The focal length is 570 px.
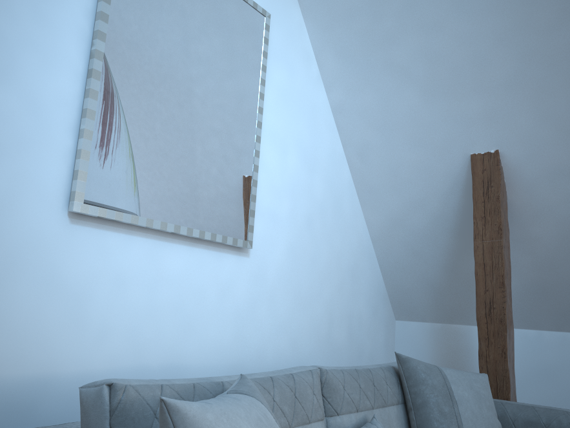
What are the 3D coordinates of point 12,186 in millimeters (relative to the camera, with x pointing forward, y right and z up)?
(1753, -836, 84)

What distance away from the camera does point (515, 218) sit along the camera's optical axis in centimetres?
319

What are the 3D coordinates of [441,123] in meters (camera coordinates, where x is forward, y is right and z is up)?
(3.11, 0.85, 0.49)

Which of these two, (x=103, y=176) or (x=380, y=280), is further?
(x=380, y=280)

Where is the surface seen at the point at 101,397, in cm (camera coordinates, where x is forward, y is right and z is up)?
(131, -42, -42)

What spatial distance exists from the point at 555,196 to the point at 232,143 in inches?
68.1

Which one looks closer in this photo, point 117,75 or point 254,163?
point 117,75

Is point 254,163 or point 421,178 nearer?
point 254,163

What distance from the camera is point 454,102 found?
9.90 ft

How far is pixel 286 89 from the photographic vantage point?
302 cm

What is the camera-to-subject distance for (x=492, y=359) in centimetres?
303

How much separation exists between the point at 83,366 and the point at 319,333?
60.1 inches

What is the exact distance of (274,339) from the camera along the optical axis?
2839 millimetres

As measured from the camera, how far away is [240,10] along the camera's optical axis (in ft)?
8.75

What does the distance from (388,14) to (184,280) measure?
1.71 metres

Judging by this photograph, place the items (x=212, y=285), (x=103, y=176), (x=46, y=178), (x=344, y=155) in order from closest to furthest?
(x=46, y=178), (x=103, y=176), (x=212, y=285), (x=344, y=155)

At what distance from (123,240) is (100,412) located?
88cm

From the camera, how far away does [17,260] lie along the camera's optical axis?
176 cm

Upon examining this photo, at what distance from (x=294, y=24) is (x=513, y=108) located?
4.04 feet

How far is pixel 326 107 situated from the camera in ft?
11.0

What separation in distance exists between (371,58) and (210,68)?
1041 mm

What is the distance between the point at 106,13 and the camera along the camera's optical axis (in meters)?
2.02

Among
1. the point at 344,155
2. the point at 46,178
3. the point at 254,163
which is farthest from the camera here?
the point at 344,155
